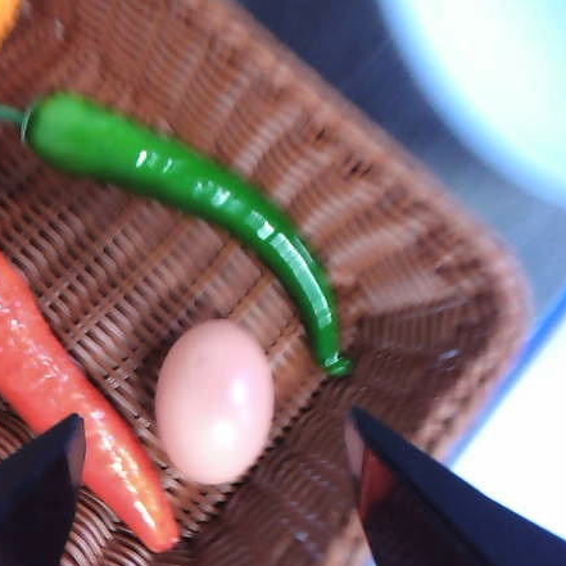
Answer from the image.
Measured side to side, is the egg larger than 9 centimetres?
[A] Yes
[B] No
Answer: B
How do the wicker basket and the egg compare, which is closer to the camera?
[A] the egg
[B] the wicker basket
Answer: A
